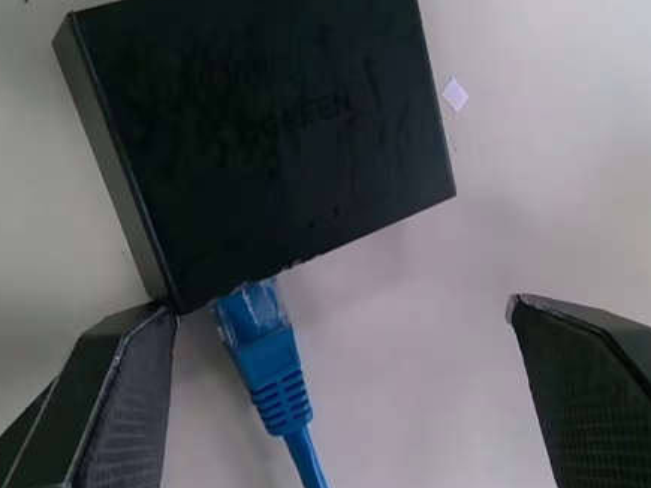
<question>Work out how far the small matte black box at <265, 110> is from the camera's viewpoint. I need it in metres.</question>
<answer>The distance from the camera to the small matte black box at <265, 110> is 0.095 m.</answer>
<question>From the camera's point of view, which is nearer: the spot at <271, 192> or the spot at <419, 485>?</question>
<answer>Between the spot at <419, 485> and the spot at <271, 192>, the nearer to the camera turns out to be the spot at <271, 192>.</answer>
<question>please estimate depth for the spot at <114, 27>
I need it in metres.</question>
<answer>The spot at <114, 27> appears at a camera distance of 0.081 m.</answer>
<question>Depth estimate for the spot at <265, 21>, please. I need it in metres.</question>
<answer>Looking through the camera, the spot at <265, 21> is about 0.094 m away.</answer>
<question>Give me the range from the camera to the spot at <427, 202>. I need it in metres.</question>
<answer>The depth of the spot at <427, 202> is 0.113 m.</answer>
